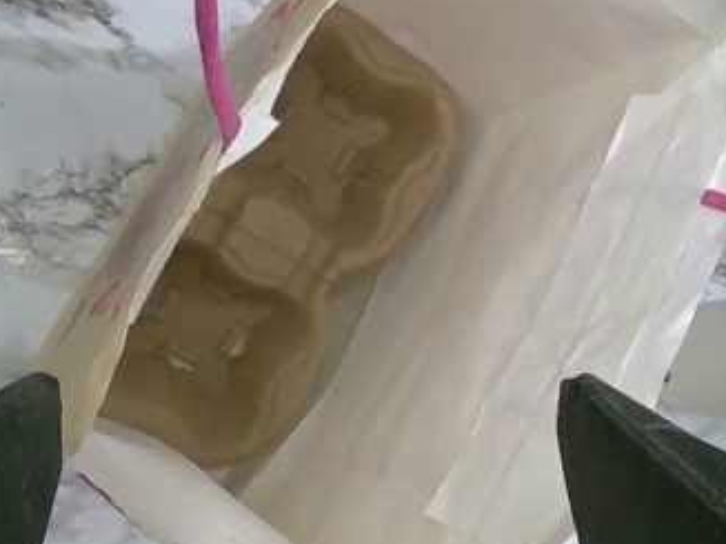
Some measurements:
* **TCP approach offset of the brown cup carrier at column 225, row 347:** 172 millimetres
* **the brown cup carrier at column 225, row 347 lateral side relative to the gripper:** Left
